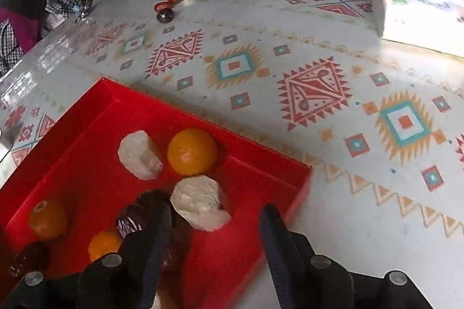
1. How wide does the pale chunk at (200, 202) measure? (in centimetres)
around 3.1 cm
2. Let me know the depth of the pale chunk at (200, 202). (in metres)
around 0.161 m
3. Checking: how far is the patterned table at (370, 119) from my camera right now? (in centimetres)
around 19.4 cm
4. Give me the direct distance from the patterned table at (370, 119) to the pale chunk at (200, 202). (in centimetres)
around 15.3 cm
